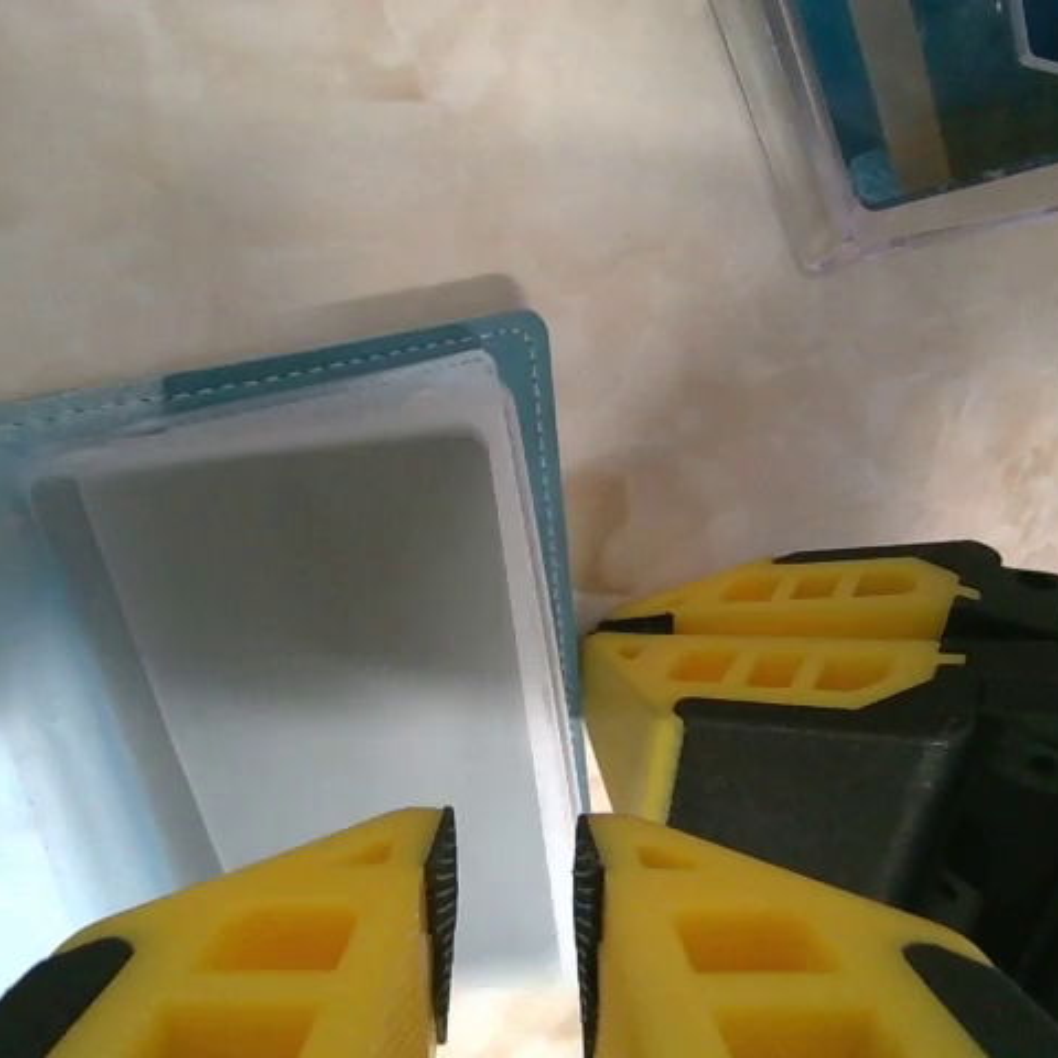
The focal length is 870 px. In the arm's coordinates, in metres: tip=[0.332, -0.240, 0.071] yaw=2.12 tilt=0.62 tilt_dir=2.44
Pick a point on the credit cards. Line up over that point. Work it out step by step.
Credit cards: pixel (966, 91)
Spot straight below the gripper: (323, 675)
Error right in the picture ≈ 0.100 m
Error up in the picture ≈ 0.090 m
Picture right, in the arm's axes = (cos(yaw), sin(yaw)) = (cos(2.12), sin(2.12)) = (-0.522, 0.853)
Picture up, in the arm's axes = (-sin(yaw), cos(yaw)) = (-0.853, -0.522)
Move = error right × picture right + error up × picture up = 0.100 × (-0.522, 0.853) + 0.090 × (-0.853, -0.522) = (-0.129, 0.038) m
New position = tip + move = (0.332, -0.240) + (-0.129, 0.038) = (0.203, -0.202) m
Distance to move = √((-0.129)² + 0.038²) = 0.134 m
Lined up already (within 0.02 m)? 0.134 ≥ 0.02, so no
